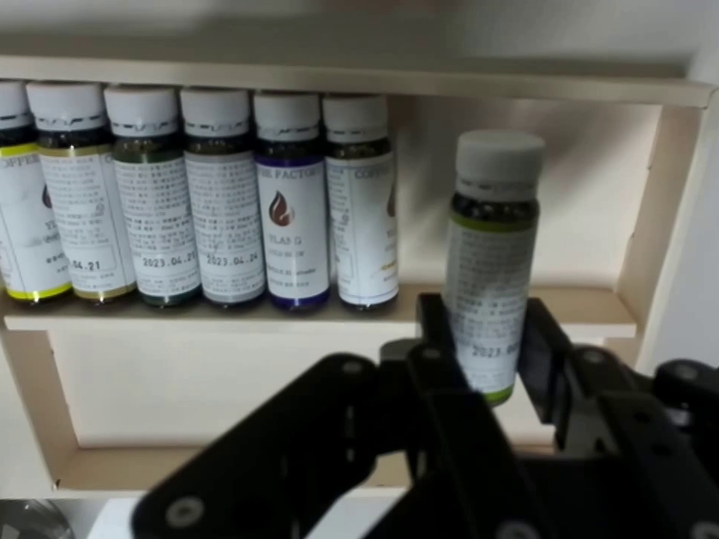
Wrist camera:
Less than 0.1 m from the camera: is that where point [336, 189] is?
nope
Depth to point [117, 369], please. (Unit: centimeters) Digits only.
24.8
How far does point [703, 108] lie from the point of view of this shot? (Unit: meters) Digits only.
0.172
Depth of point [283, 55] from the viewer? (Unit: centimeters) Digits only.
19.3
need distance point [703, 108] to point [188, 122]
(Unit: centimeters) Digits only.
16.6
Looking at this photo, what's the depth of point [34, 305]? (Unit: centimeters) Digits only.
21.1
